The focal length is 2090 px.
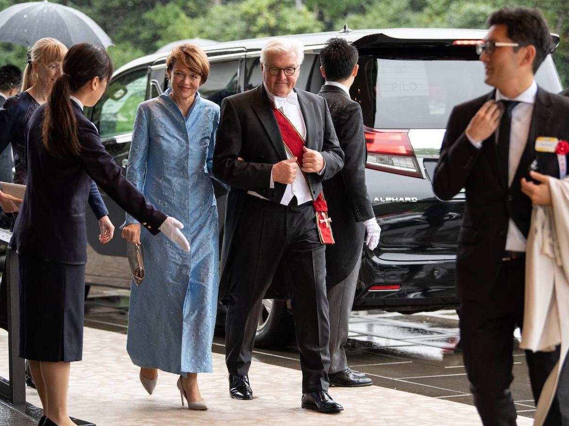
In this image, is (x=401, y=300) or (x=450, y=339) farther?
(x=450, y=339)

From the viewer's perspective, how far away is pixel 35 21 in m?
21.2

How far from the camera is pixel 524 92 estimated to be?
7231 mm

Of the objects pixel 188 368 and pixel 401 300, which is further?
pixel 401 300

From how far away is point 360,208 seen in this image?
11.3 meters

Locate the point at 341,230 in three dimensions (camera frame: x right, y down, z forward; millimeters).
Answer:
(313, 95, 11447)

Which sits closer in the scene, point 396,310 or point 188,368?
point 188,368

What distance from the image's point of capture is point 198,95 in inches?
436

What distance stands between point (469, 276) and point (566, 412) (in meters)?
0.60

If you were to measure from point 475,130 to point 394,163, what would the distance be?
5.46m

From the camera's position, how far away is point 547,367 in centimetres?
727

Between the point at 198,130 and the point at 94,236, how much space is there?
6.69m

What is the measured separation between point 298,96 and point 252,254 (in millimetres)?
861

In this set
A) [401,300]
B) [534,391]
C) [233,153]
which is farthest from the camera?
[401,300]

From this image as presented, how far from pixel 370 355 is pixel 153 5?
36.8m

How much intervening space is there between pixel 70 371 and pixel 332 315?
6.46ft

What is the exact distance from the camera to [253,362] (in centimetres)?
1335

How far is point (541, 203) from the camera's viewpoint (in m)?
7.00

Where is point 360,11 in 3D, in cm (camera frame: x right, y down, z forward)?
(176, -470, 4860)

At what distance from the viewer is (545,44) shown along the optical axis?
23.7 ft

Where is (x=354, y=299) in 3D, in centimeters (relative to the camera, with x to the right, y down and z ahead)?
(43, 53, 1267)

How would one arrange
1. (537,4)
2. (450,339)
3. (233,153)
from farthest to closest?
(537,4) → (450,339) → (233,153)

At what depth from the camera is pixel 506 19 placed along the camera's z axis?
721 centimetres
